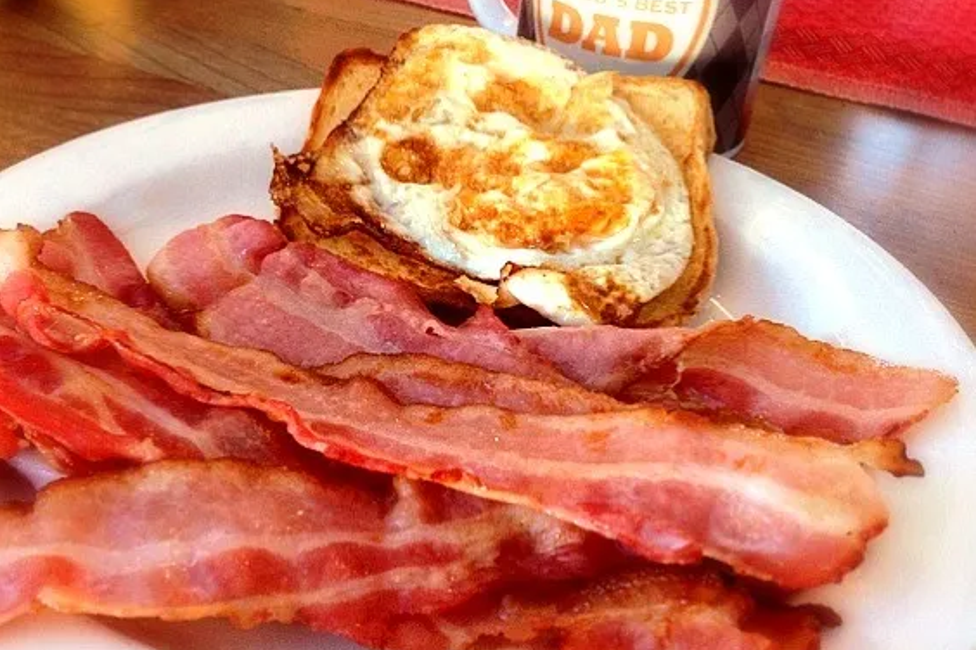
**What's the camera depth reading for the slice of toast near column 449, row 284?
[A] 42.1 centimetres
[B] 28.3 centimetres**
[A]

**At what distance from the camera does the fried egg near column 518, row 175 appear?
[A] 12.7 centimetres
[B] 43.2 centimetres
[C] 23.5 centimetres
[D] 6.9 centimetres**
[B]

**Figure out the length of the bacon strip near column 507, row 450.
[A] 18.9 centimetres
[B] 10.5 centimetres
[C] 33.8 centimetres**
[A]

